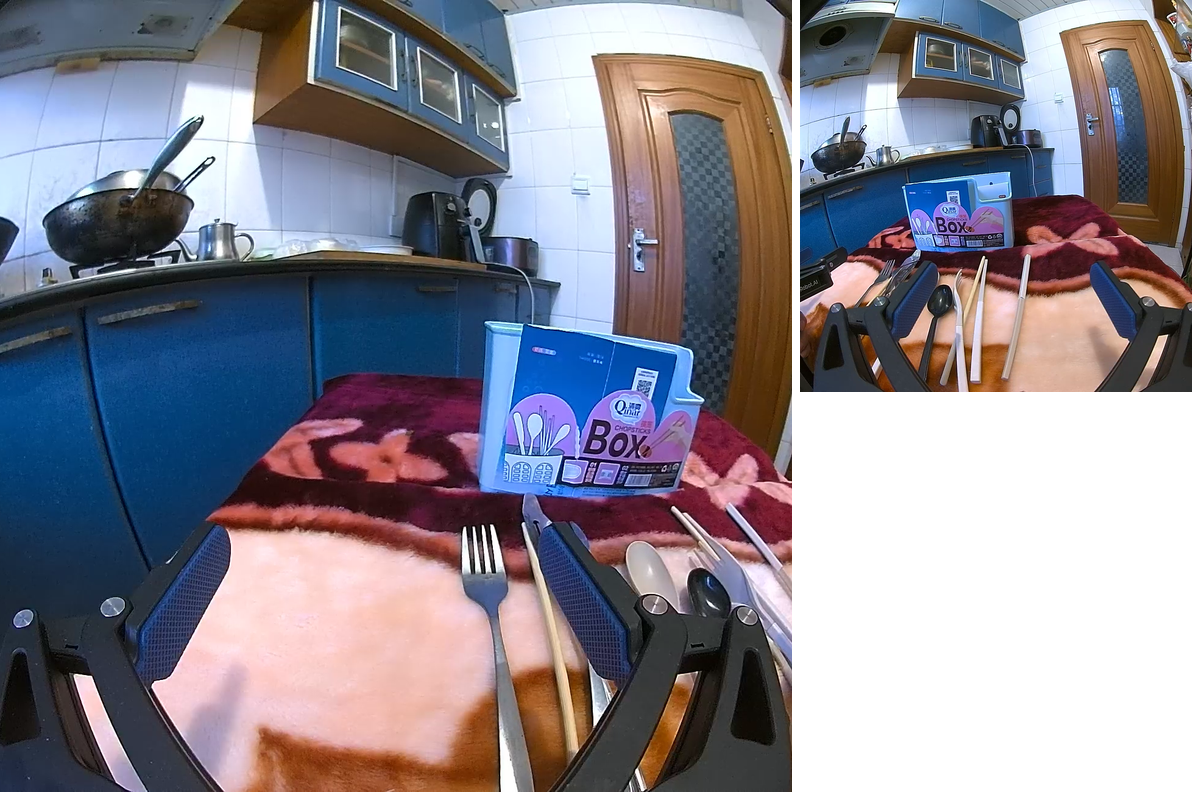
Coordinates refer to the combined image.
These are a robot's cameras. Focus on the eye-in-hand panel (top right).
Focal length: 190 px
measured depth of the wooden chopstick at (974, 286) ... 189 mm
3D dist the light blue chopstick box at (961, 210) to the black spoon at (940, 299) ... 141 mm
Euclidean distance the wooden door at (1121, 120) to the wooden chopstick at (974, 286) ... 1471 mm
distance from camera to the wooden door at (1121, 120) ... 1073 mm
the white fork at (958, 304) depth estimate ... 149 mm
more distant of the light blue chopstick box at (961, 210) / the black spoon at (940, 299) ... the light blue chopstick box
